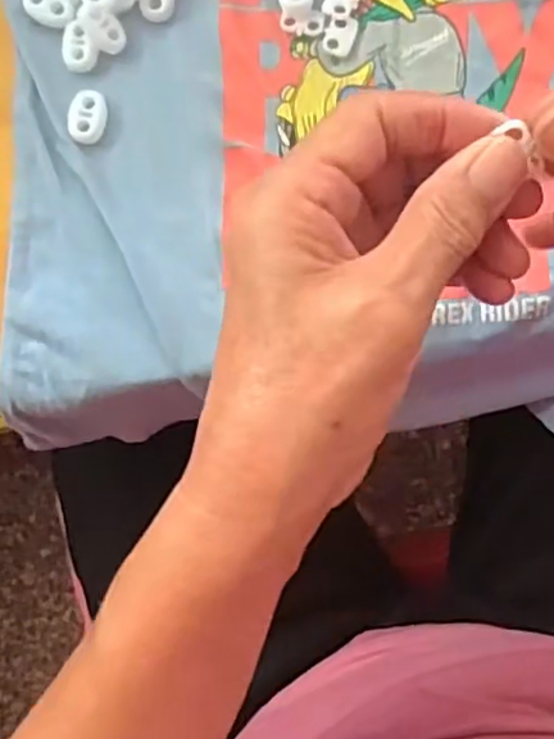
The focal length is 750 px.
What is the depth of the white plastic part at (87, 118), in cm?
31.9
